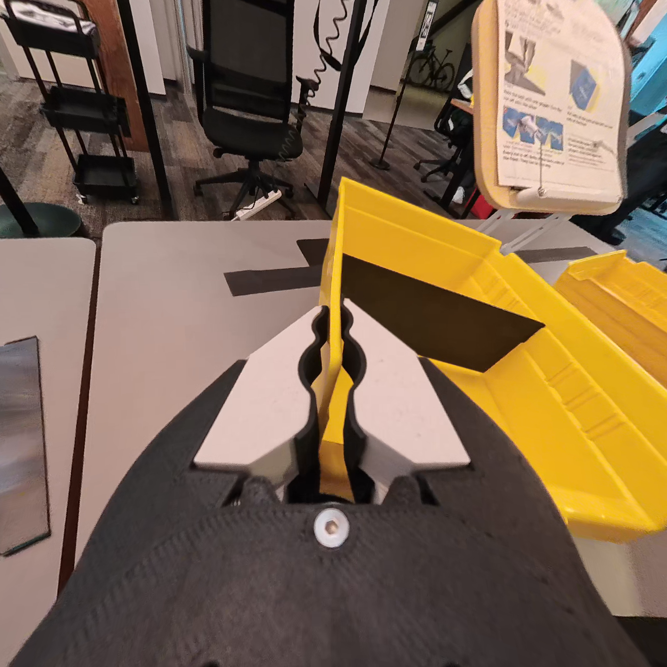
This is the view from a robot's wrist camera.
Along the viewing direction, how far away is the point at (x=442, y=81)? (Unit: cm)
472.9

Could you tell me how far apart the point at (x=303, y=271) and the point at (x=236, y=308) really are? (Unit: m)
0.124

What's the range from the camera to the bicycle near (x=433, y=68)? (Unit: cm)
454.8

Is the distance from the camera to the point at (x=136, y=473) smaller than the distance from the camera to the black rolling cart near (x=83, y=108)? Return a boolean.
true

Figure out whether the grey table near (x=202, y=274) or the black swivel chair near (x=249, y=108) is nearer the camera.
grey table

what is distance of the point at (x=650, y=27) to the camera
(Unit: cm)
289.6

